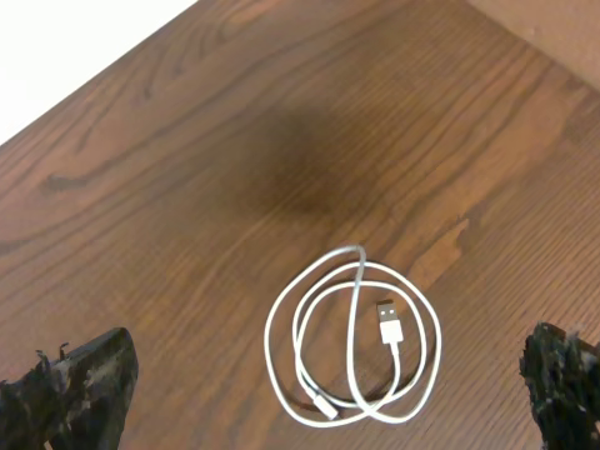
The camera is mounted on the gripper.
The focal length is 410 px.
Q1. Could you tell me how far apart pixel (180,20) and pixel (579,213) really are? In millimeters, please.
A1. 391

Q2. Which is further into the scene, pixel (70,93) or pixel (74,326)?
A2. pixel (70,93)

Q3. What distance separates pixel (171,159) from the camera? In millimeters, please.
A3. 351

